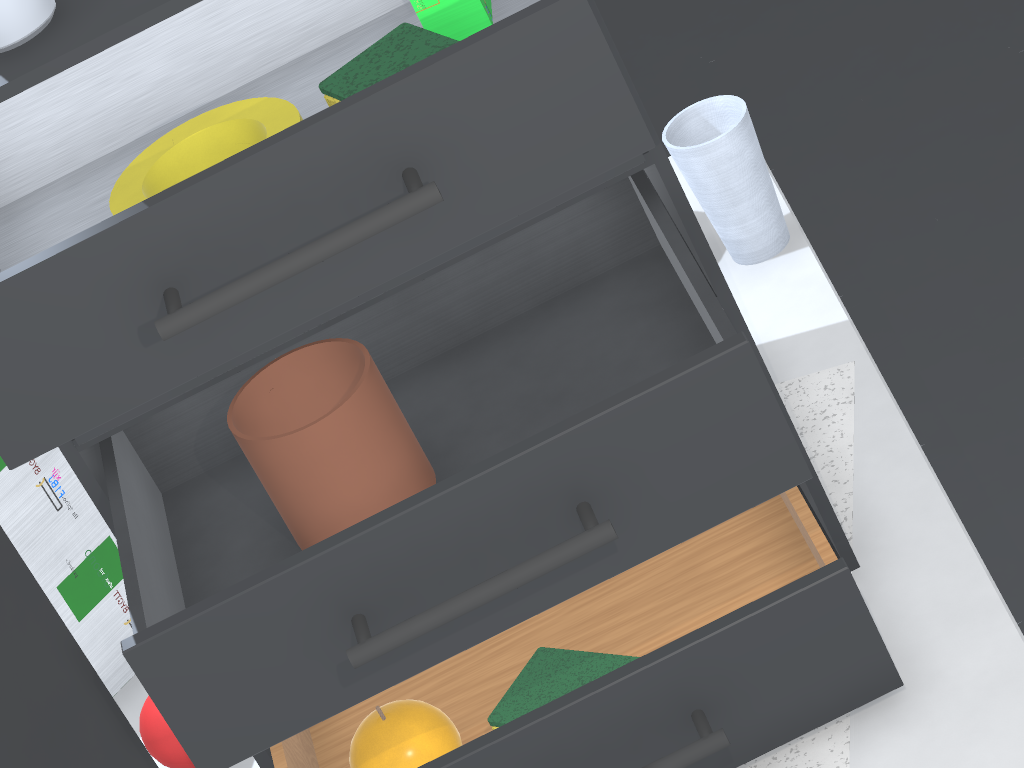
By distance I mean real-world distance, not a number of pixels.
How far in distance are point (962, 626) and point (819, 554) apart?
0.342 ft

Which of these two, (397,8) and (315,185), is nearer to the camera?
(315,185)

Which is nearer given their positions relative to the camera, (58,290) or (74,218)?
(58,290)

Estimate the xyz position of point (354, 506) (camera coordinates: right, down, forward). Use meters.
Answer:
(-0.089, 0.069, 1.769)

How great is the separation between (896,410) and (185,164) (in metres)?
0.57

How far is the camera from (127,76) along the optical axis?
1.81 metres

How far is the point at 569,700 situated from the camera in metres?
1.80

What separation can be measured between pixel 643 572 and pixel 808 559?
0.391ft

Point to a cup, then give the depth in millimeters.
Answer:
[729,176], 2249 millimeters

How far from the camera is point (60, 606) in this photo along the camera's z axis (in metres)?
2.16

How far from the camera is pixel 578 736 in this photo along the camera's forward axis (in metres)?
1.81

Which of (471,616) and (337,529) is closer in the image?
(471,616)

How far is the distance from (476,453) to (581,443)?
0.662 ft

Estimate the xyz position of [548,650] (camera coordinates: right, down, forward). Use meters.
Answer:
(0.023, 0.166, 1.952)

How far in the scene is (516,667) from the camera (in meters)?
2.01

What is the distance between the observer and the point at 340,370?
1.82 meters

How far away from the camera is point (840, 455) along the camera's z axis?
6.776ft

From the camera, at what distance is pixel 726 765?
1.84 metres
